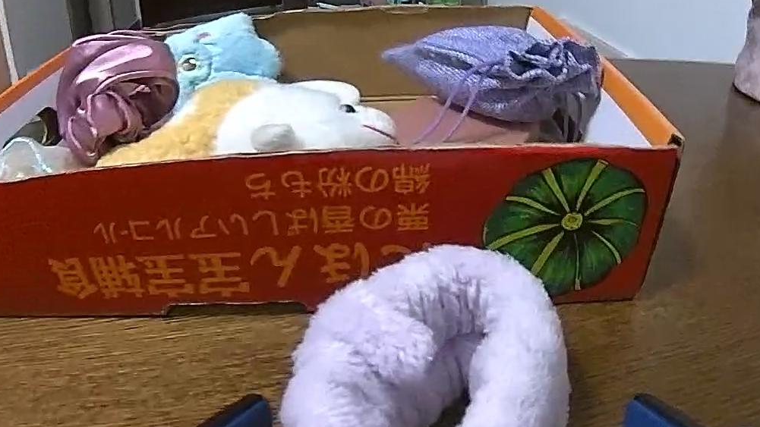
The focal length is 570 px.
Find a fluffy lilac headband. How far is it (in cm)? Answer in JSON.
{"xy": [442, 324], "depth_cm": 14.1}
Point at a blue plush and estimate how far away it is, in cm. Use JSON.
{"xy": [226, 46], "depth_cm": 31.6}
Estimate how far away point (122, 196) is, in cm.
16.7
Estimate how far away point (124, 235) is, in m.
0.177
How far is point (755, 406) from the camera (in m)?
0.178
